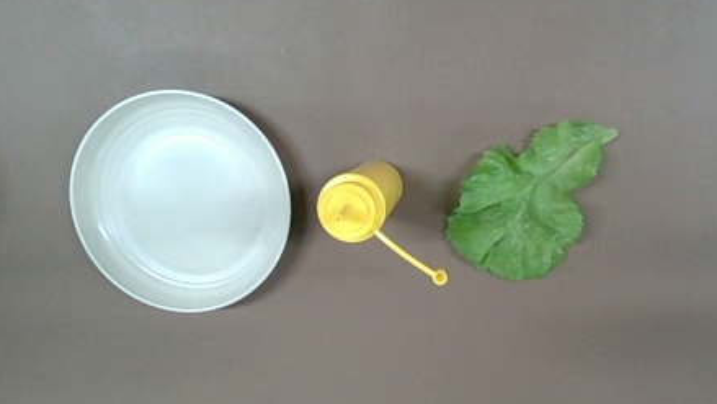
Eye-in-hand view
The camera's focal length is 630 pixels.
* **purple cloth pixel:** no purple cloth visible
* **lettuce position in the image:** (528, 203)
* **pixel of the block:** not found
